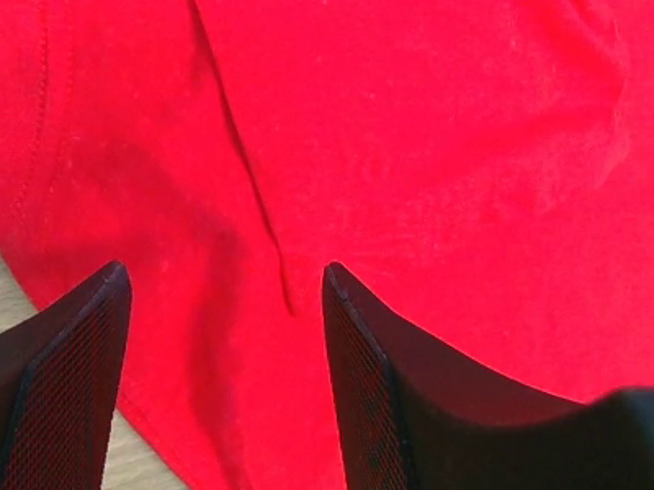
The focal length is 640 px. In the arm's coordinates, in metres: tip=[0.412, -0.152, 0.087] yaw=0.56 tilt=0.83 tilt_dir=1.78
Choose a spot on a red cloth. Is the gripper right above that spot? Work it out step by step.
Red cloth: pixel (298, 35)
Where the gripper would land: (160, 233)
Offset right in the picture ~ 0.047 m
Offset up in the picture ~ 0.065 m
Picture right, in the arm's axes = (cos(yaw), sin(yaw)) = (cos(0.56), sin(0.56)) = (0.847, 0.531)
Picture up, in the arm's axes = (-sin(yaw), cos(yaw)) = (-0.531, 0.847)
Move = offset right * picture right + offset up * picture up = 0.047 * (0.847, 0.531) + 0.065 * (-0.531, 0.847) = (0.005, 0.080) m
New position = tip + move = (0.412, -0.152) + (0.005, 0.080) = (0.417, -0.072) m
Length of the move = sqrt(0.005**2 + 0.080**2) = 0.080 m
Lined up (within 0.02 m)? 0.080 >= 0.02, so no
